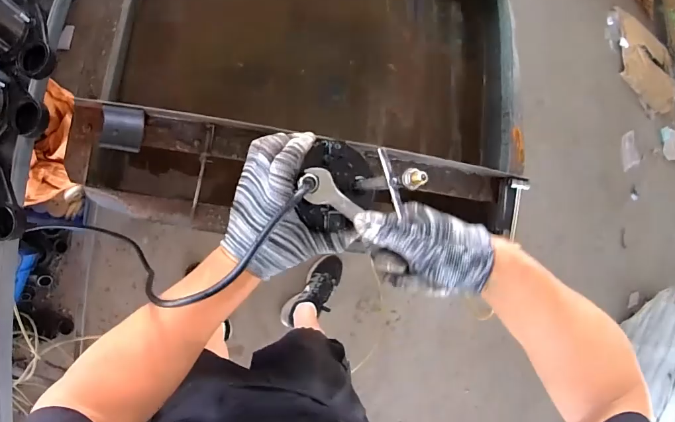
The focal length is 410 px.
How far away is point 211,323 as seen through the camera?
0.383 metres

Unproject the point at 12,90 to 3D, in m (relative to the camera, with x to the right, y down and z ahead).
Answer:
(-0.444, -0.167, 0.416)

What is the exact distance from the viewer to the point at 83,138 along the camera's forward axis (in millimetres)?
481

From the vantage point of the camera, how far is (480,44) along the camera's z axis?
2.557 feet

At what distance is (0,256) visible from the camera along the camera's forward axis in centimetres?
44.3

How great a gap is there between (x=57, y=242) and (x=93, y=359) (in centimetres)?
107.3

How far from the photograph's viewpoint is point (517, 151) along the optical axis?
28.04 inches

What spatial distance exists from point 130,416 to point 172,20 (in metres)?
0.682

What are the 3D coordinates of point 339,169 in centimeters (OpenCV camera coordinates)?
(0.2, -4.0, 39.3)

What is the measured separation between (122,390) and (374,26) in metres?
0.749

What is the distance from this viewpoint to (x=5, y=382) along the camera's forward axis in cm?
46.3

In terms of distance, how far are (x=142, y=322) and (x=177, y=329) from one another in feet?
0.112

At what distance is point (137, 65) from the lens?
0.664 metres

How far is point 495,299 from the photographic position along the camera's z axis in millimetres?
364

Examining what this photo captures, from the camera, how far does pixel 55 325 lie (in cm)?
111.0

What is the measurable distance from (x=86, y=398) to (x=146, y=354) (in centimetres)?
7.1

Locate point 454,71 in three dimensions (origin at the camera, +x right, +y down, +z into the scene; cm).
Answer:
(26.0, -28.3, 80.5)
